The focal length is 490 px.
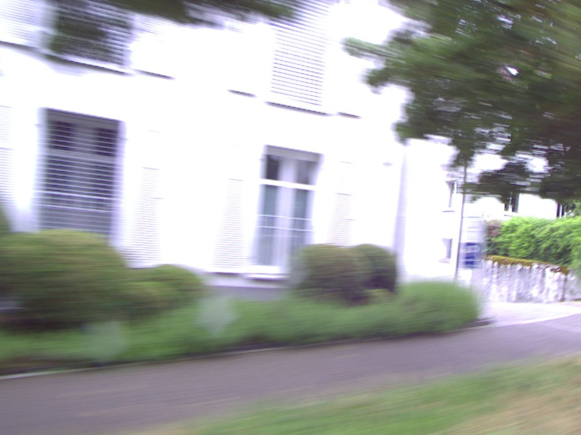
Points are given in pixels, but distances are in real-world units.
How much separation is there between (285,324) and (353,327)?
95 centimetres

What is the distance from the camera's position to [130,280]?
19.8ft

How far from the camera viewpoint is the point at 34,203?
26.8 feet

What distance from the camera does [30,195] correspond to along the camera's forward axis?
26.8 ft

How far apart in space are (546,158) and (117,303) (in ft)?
18.4

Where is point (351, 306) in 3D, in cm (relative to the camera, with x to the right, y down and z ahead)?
(87, 121, 685)

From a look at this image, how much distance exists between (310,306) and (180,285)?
5.51ft

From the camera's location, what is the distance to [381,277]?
25.6 feet

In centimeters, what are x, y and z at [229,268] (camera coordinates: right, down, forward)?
(-102, 86, 867)

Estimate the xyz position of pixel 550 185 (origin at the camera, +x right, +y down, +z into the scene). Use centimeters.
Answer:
(378, -45, 670)

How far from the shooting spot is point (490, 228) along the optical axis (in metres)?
18.8

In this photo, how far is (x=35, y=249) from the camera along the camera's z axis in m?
5.57

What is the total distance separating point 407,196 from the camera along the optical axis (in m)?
9.66

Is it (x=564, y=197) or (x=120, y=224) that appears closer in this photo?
(x=564, y=197)

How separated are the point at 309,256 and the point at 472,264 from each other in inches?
119

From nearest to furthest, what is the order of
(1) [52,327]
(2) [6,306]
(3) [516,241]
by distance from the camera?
(2) [6,306], (1) [52,327], (3) [516,241]

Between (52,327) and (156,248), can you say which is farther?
(156,248)

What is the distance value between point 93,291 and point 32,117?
3.70 m

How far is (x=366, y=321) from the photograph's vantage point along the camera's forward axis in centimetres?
646

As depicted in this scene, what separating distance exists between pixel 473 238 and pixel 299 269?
127 inches

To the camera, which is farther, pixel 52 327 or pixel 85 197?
pixel 85 197

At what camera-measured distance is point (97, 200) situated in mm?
8471

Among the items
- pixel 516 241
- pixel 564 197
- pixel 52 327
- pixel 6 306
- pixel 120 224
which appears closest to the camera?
pixel 6 306
